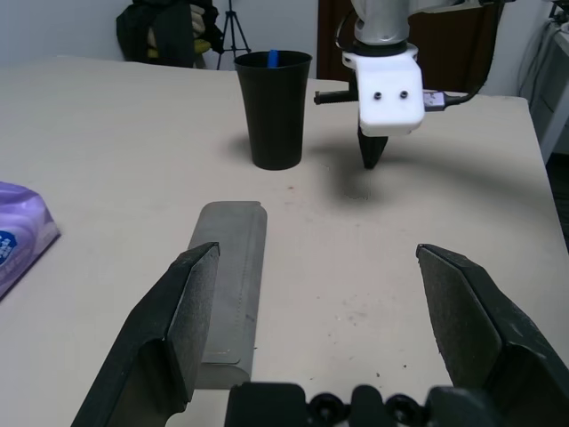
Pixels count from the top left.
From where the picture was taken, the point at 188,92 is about 67.6 cm away.
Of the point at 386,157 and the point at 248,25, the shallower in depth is the point at 386,157.
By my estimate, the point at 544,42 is 164.8 cm from the camera.
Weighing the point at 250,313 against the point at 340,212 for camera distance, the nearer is the point at 250,313.
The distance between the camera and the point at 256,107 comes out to 36.4 cm.
